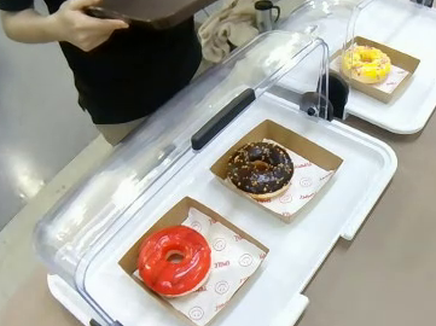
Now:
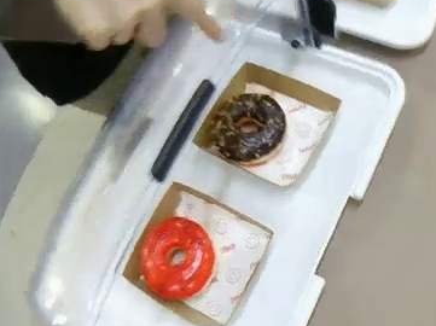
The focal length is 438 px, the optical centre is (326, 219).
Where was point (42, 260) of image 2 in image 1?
[65, 198]
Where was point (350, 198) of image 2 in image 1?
[341, 238]
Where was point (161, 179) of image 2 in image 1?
[198, 147]
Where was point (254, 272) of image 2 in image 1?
[242, 285]
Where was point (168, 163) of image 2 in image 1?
[207, 137]
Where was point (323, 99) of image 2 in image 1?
[327, 159]
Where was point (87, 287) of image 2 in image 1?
[105, 219]
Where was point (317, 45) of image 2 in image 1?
[328, 119]
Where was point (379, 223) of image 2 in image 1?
[363, 265]
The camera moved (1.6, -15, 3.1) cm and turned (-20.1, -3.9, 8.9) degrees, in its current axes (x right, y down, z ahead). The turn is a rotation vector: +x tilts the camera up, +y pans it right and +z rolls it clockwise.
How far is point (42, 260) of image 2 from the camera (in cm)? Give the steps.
Same point in image 1: (65, 198)
Lens distortion: too large to triangulate
Depth by eye ≈ 33.6 cm
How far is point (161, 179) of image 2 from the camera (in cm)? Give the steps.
Same point in image 1: (198, 147)
Lens distortion: too large to triangulate
Depth by eye ≈ 32.6 cm
